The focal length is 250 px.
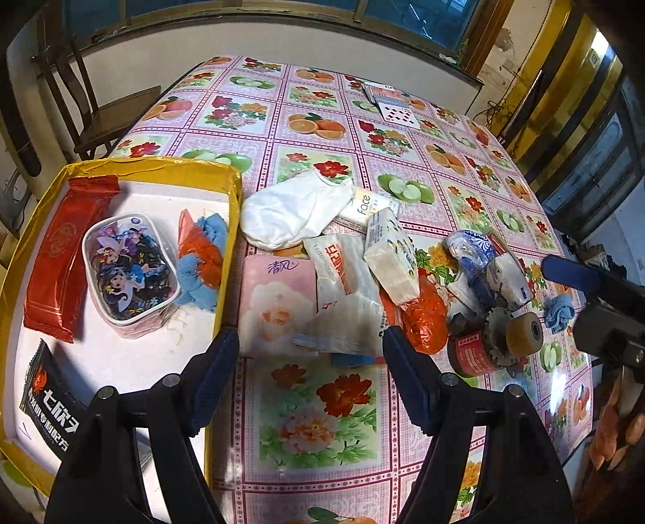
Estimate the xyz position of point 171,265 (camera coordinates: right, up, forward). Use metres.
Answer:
(-0.104, -0.001, 0.166)

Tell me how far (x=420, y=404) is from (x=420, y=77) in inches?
58.29

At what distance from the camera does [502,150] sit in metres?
0.502

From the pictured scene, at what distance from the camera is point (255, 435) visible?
14.5 centimetres

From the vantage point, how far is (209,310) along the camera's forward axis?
18.1 cm

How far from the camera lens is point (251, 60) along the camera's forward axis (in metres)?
0.434

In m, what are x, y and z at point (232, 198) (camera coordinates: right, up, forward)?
(-0.063, 0.053, 0.190)

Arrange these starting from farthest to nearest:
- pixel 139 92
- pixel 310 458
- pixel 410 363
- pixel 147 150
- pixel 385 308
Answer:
pixel 139 92
pixel 147 150
pixel 385 308
pixel 310 458
pixel 410 363

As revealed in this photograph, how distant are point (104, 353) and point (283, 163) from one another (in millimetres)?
275

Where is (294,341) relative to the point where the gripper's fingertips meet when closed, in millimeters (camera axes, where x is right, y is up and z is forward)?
(-11, -16, 29)

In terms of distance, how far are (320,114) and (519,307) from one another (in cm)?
39.2

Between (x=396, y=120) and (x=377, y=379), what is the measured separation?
0.453 meters

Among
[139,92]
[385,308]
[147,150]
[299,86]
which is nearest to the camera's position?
[385,308]

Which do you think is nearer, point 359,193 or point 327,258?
point 327,258

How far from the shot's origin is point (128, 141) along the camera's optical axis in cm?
24.2

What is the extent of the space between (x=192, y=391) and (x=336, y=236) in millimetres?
175

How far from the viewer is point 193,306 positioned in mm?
179

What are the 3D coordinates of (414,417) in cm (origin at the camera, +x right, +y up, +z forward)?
(3.7, -5.4, 7.0)

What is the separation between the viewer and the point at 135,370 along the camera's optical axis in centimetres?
14.2

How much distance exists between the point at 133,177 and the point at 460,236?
14.25 inches

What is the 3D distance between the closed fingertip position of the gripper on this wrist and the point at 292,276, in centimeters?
6.2

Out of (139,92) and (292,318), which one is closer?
(292,318)

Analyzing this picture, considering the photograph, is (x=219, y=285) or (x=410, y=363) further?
(x=219, y=285)

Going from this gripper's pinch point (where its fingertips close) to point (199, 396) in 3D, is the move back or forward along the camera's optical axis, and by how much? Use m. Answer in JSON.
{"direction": "back", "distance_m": 0.062}

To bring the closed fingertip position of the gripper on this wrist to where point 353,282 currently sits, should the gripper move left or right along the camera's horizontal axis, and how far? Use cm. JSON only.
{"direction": "right", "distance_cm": 2.9}

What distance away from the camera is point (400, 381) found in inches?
3.40

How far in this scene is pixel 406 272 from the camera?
0.168 m
